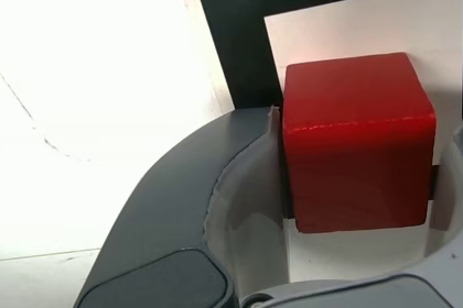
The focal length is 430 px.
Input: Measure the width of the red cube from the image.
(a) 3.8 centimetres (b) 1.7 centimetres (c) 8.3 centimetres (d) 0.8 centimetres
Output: a
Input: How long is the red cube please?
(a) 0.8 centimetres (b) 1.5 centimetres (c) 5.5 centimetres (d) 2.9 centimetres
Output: c
